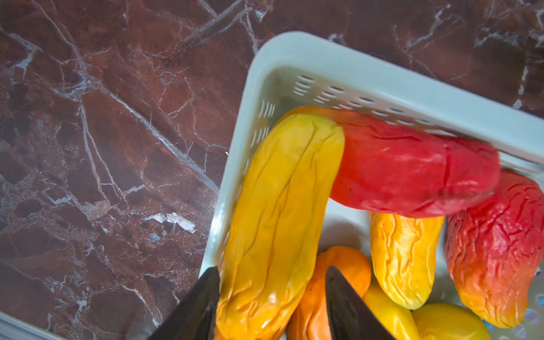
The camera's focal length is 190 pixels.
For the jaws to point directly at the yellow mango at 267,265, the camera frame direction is up.
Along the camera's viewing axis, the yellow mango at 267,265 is 9 cm out.
